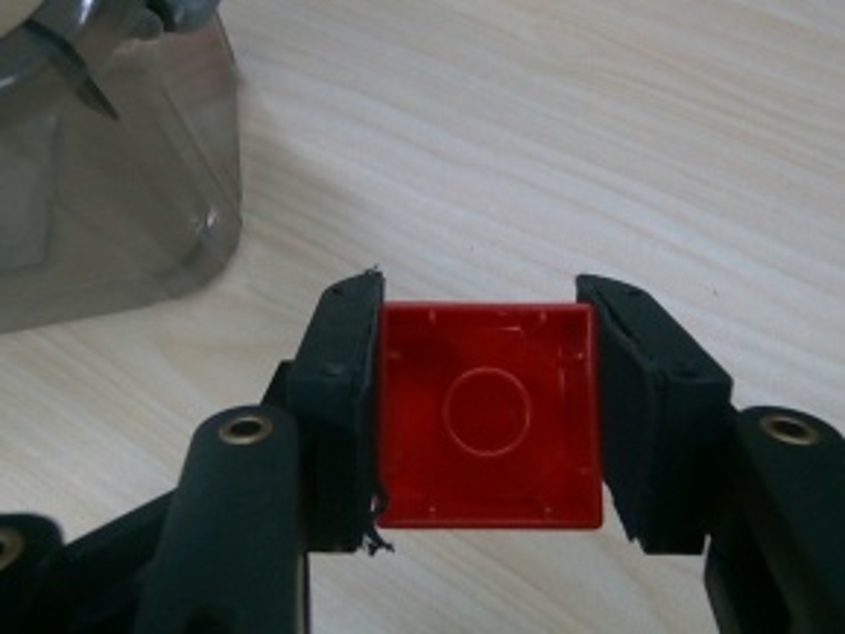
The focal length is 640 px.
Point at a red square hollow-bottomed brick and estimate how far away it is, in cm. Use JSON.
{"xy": [489, 407], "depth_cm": 8.9}
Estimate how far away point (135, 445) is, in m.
0.212
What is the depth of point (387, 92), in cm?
26.2
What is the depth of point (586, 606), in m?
0.184
